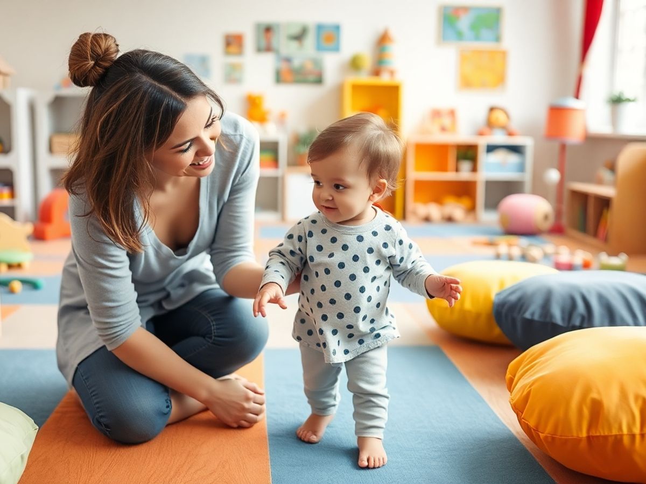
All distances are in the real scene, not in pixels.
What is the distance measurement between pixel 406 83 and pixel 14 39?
2757 mm

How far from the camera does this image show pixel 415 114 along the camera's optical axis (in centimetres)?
508

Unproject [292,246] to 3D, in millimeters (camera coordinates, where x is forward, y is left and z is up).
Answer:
(1299, 57, -9)

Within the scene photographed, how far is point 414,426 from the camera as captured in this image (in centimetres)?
147

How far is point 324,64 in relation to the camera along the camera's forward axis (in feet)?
16.3

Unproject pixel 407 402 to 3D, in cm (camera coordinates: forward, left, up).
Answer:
(160, -20, -37)

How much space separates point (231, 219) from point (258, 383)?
45cm

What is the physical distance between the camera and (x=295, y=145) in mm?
5043

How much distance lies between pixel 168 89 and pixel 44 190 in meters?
3.71

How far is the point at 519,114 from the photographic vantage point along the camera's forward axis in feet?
16.8

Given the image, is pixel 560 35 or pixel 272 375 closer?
pixel 272 375

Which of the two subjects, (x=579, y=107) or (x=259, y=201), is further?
(x=259, y=201)

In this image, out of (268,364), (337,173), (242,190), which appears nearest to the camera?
(337,173)

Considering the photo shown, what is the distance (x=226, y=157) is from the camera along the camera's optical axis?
1.46 meters

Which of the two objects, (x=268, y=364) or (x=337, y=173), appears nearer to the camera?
(x=337, y=173)

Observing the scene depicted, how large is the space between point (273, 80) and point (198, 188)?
3641 millimetres

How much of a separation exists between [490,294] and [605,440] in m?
0.81

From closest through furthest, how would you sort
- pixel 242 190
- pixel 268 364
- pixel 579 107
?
pixel 242 190
pixel 268 364
pixel 579 107

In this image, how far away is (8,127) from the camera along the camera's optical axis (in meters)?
4.83

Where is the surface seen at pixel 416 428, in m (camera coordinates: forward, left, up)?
(1.46, -0.20, -0.40)

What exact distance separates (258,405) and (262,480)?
249 mm

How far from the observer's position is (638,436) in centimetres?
112

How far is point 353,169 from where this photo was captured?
121cm
